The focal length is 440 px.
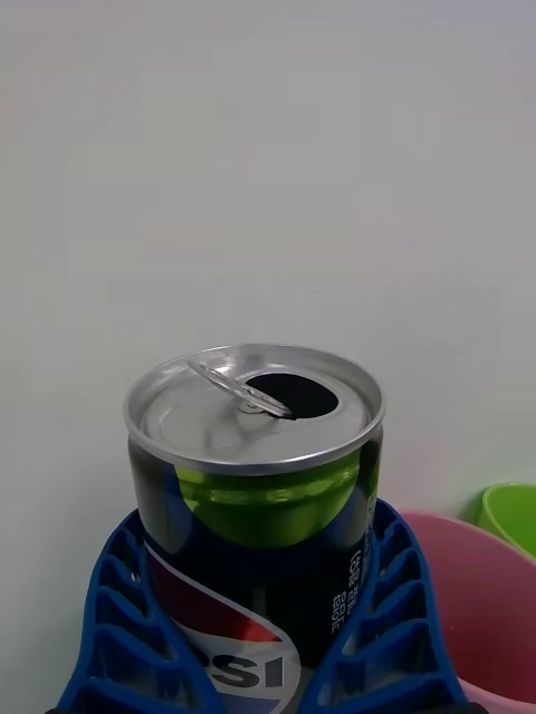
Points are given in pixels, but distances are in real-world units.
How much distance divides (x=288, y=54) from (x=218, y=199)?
0.082 m

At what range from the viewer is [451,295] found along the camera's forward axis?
0.325 m

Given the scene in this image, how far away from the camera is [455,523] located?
381mm

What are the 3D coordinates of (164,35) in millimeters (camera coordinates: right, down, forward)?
(-45, -144, 193)

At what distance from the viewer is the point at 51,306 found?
0.655 ft

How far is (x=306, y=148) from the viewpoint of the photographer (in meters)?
0.238

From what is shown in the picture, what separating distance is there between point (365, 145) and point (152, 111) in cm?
12.4

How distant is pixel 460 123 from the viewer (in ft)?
0.926

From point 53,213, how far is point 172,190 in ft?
0.181

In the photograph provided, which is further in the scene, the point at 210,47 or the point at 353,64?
the point at 353,64

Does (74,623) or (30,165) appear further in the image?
(74,623)

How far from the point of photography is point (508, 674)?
343 mm

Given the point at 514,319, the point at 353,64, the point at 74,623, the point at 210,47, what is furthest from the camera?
the point at 514,319

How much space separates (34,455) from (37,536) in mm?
48

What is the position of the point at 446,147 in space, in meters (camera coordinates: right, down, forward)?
(0.117, -0.137, 0.282)

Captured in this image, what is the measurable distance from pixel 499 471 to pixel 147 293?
403mm

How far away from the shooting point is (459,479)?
0.413 metres

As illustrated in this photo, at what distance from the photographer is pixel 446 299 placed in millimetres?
324

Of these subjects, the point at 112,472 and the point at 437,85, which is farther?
the point at 437,85

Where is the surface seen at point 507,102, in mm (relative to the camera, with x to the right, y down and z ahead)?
(163, -175, 295)

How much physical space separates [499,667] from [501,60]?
45.0cm

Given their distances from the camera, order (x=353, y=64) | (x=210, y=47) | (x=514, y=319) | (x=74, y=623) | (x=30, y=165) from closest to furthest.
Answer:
1. (x=30, y=165)
2. (x=210, y=47)
3. (x=353, y=64)
4. (x=74, y=623)
5. (x=514, y=319)

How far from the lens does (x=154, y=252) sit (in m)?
0.215
